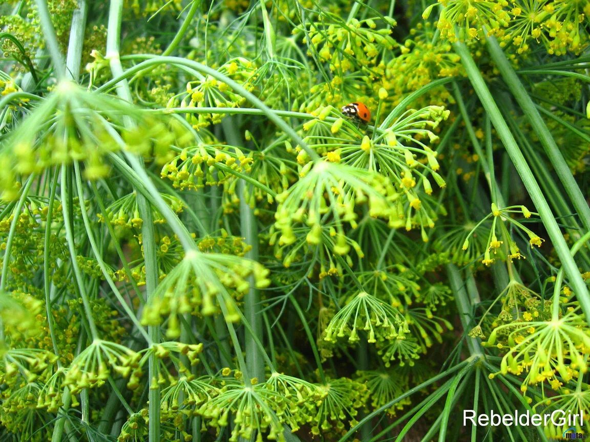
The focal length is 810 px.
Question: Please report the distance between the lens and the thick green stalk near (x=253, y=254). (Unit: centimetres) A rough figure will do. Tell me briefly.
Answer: Somewhere near 25cm.

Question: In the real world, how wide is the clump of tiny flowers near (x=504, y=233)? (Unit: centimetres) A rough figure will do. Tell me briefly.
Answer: Just about 2cm.

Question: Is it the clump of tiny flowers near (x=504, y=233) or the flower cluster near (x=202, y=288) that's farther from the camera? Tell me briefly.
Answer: The clump of tiny flowers is more distant.

